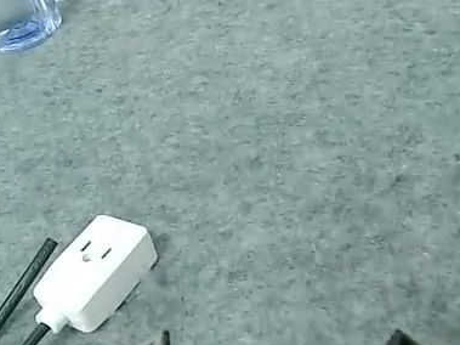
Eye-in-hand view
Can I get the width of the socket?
0.033 m
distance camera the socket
0.220 m
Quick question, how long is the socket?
0.055 m
